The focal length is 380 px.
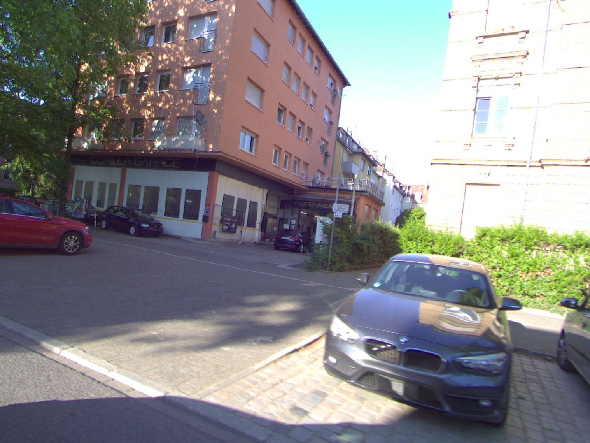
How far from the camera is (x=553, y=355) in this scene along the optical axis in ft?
21.1

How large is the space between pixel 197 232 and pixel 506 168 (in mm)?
14842

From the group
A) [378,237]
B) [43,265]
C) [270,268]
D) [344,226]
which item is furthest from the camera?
[378,237]

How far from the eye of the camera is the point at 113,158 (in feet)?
80.2

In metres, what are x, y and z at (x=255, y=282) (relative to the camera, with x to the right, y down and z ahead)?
(-1.05, 1.54, 10.09)

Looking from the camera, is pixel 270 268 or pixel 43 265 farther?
pixel 270 268

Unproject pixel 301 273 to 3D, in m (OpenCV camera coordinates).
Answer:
(0.19, 1.75, 13.45)

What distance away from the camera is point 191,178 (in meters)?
21.6

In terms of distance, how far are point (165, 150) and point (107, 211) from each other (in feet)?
21.7

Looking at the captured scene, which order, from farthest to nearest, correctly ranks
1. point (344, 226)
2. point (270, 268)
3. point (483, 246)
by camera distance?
point (344, 226)
point (270, 268)
point (483, 246)

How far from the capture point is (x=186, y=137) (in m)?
22.1

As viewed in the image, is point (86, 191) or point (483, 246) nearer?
point (483, 246)

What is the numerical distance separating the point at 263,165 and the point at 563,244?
58.0ft

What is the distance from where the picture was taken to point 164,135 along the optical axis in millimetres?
22410

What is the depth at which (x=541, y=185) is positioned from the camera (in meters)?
14.3

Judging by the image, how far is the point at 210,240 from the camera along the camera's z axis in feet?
67.7

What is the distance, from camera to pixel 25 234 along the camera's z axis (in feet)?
31.3

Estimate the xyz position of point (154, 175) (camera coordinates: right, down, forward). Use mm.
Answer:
(-8599, -2683, 22880)

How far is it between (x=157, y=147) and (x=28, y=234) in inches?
493

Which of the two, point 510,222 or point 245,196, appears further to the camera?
point 245,196

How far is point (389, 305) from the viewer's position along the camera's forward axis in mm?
4120

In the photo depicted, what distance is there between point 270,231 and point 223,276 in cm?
2088

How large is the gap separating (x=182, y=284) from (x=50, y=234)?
4592 mm
